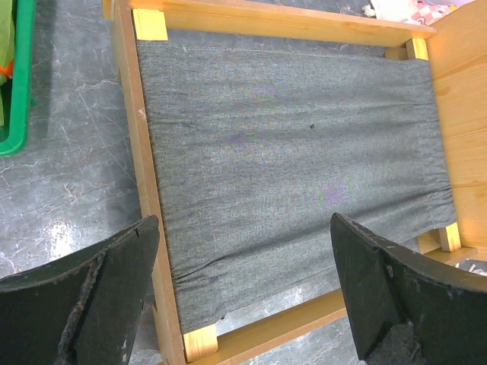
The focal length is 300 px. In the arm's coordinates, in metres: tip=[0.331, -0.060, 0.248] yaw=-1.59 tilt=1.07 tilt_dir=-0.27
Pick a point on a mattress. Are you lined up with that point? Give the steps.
Mattress: pixel (272, 141)
Where the gripper would land if lowered straight down: (179, 225)
Gap right in the picture ≈ 0.110 m
Gap up in the picture ≈ 0.099 m
Picture right, in the arm's axes = (cos(yaw), sin(yaw)) = (cos(-1.59), sin(-1.59)) = (-0.019, -1.000)
Picture up, in the arm's axes = (-sin(yaw), cos(yaw)) = (1.000, -0.019)
Move = gap right × picture right + gap up × picture up = 0.110 × (-0.019, -1.000) + 0.099 × (1.000, -0.019) = (0.097, -0.112) m
Goal = tip + move = (0.331, -0.060) + (0.097, -0.112) = (0.428, -0.172) m
Length of the move = √(0.097² + (-0.112)²) = 0.148 m
Lined up (within 0.02 m)? 0.148 ≥ 0.02, so no
